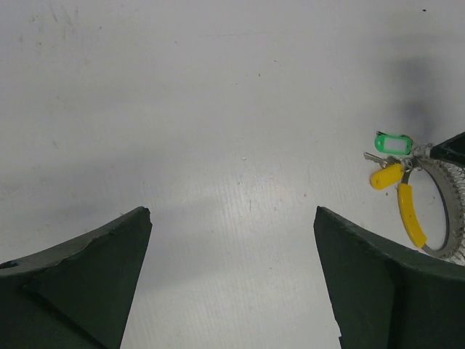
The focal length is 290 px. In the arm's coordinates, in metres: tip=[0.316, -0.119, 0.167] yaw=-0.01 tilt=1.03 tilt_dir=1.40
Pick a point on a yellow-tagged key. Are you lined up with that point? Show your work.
Yellow-tagged key: at (388, 176)
Spot straight below the gripper: (197, 213)
Offset right in the picture: about 0.229 m
Offset up in the picture: about 0.045 m
Picture right, in the arm's axes = (cos(yaw), sin(yaw)) = (cos(-0.01), sin(-0.01)) = (1.000, -0.010)
Picture up, in the arm's axes = (-sin(yaw), cos(yaw)) = (0.010, 1.000)
Move = offset right * picture right + offset up * picture up = 0.229 * (1.000, -0.010) + 0.045 * (0.010, 1.000) = (0.229, 0.043) m
Goal = tip + move = (0.316, -0.119) + (0.229, 0.043) = (0.545, -0.076) m
Distance to move = sqrt(0.229^2 + 0.043^2) = 0.233 m
Lined up (within 0.02 m)? 0.233 >= 0.02, so no
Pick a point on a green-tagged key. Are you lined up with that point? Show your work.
Green-tagged key: at (386, 143)
Spot straight below the gripper: (197, 213)
Offset right in the picture: about 0.229 m
Offset up in the picture: about 0.086 m
Picture right, in the arm's axes = (cos(yaw), sin(yaw)) = (cos(-0.01), sin(-0.01)) = (1.000, -0.010)
Picture up, in the arm's axes = (-sin(yaw), cos(yaw)) = (0.010, 1.000)
Move = offset right * picture right + offset up * picture up = 0.229 * (1.000, -0.010) + 0.086 * (0.010, 1.000) = (0.230, 0.084) m
Goal = tip + move = (0.316, -0.119) + (0.230, 0.084) = (0.546, -0.035) m
Distance to move = sqrt(0.230^2 + 0.084^2) = 0.245 m
Lined up (within 0.02 m)? 0.245 >= 0.02, so no
